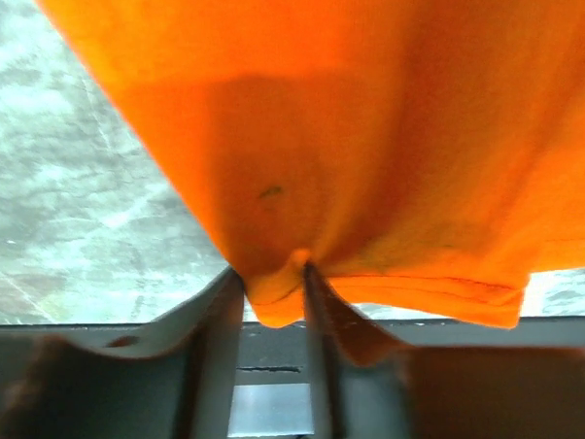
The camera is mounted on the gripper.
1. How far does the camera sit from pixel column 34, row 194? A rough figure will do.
11 centimetres, roughly.
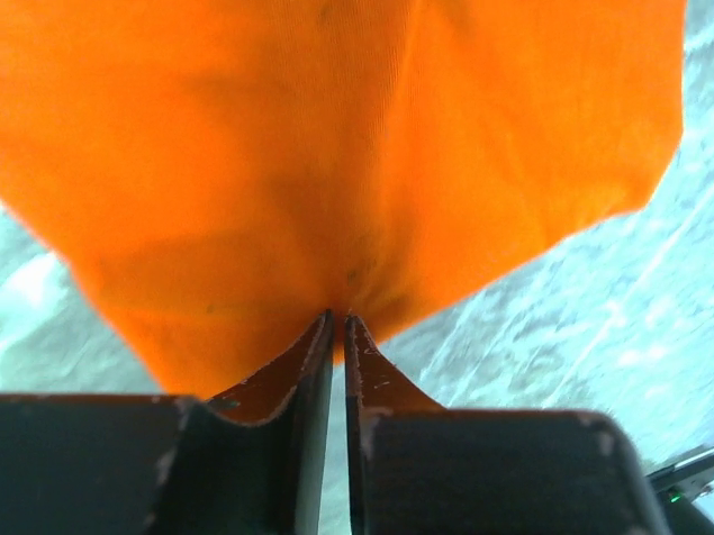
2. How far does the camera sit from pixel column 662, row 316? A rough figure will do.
26 centimetres, roughly.
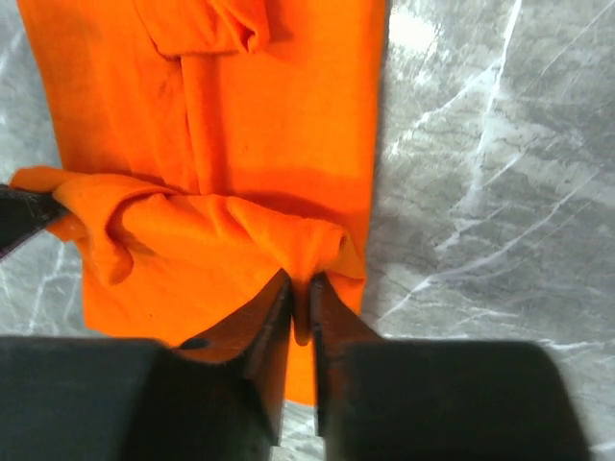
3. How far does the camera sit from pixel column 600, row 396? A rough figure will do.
16 centimetres, roughly.
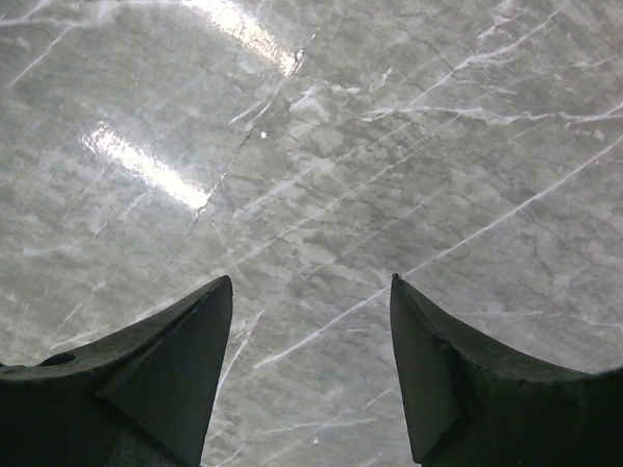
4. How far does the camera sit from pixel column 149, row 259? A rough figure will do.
29 centimetres, roughly.
